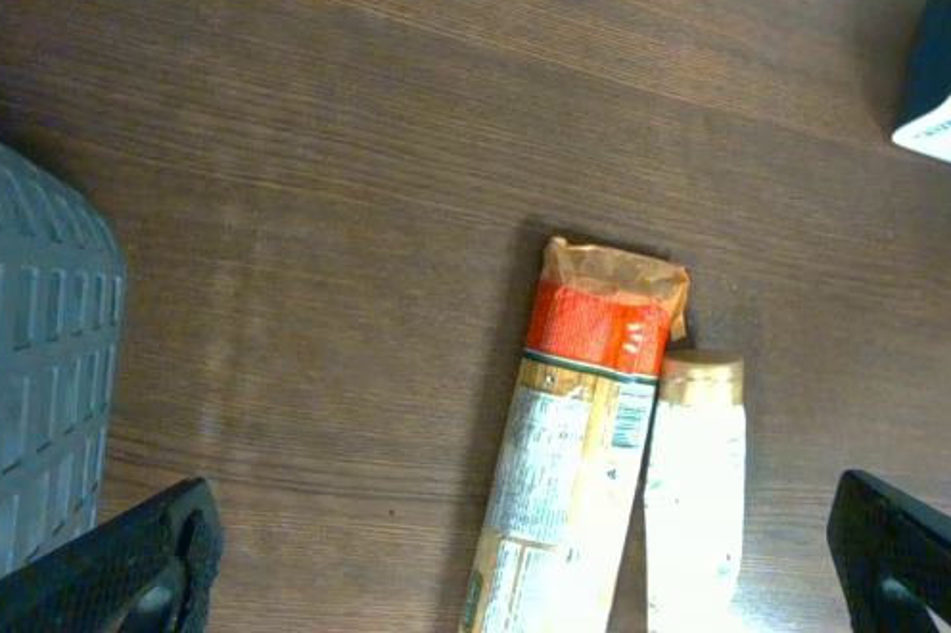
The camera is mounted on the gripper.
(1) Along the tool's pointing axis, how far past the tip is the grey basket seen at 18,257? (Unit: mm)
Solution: 101 millimeters
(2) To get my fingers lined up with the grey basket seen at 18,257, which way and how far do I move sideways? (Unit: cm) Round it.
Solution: 16 centimeters to the left
